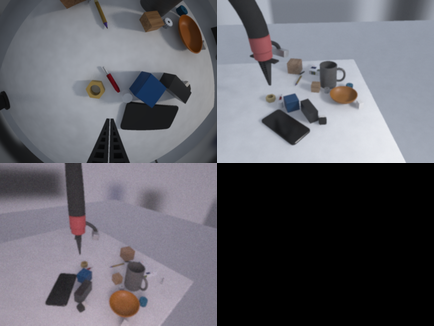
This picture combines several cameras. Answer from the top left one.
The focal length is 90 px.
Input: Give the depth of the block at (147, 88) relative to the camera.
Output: 0.132 meters
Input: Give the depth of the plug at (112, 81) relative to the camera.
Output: 0.166 meters
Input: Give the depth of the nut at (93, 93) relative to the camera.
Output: 0.171 meters
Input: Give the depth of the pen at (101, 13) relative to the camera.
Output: 0.141 meters
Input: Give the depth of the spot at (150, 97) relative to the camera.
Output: 0.135 meters
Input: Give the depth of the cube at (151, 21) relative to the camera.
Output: 0.120 meters
